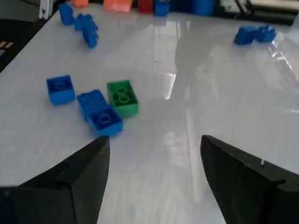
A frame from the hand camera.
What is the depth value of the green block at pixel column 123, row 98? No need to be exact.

26 cm

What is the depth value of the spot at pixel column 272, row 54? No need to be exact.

41 cm

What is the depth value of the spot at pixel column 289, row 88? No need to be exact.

34 cm

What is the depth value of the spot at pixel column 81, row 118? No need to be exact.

25 cm

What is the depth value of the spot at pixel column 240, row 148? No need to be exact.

25 cm

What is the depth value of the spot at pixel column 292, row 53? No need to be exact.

42 cm

